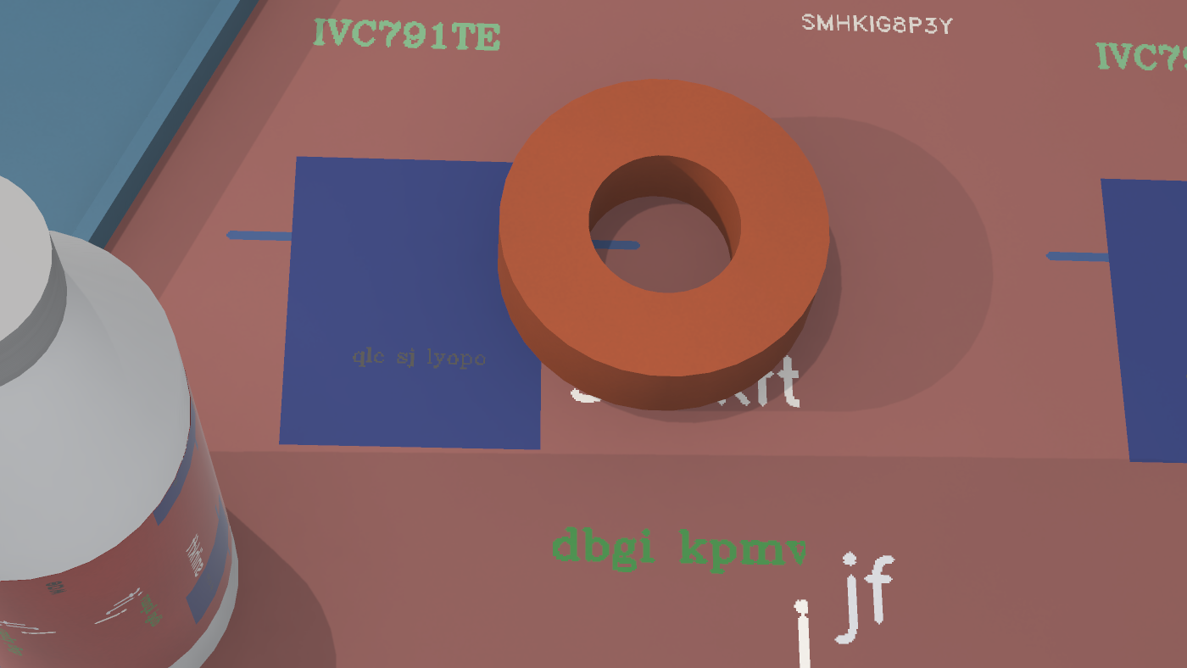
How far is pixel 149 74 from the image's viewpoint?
1.584 feet

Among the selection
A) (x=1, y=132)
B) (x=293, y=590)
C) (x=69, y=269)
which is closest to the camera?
(x=69, y=269)

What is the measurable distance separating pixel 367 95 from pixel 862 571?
0.151 m

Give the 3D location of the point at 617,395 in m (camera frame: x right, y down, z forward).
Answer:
(0.005, 0.013, 0.457)

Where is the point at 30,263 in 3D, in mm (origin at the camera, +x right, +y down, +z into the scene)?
(-78, -10, 304)

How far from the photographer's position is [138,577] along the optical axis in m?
0.369

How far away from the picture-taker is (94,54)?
1.588 feet

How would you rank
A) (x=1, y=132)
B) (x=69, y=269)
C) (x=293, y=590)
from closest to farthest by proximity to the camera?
1. (x=69, y=269)
2. (x=293, y=590)
3. (x=1, y=132)

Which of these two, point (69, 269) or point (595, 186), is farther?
point (595, 186)

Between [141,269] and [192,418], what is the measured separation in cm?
11.3

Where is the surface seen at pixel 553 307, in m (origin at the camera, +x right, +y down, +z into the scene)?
(-0.008, -0.005, 0.449)

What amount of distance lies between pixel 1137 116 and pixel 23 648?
0.887 ft

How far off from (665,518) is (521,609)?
0.117 feet

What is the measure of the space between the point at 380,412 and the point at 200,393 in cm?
3.8

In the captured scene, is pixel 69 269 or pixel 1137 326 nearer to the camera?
pixel 69 269

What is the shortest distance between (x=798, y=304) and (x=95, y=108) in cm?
15.9

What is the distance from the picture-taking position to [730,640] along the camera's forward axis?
1.452ft

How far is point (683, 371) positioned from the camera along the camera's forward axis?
1.459 ft

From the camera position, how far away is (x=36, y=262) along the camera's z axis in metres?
0.304

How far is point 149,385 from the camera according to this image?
339mm

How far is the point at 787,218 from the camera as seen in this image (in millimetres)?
460

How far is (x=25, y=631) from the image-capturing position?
37.4 centimetres

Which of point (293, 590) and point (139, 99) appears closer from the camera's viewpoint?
point (293, 590)
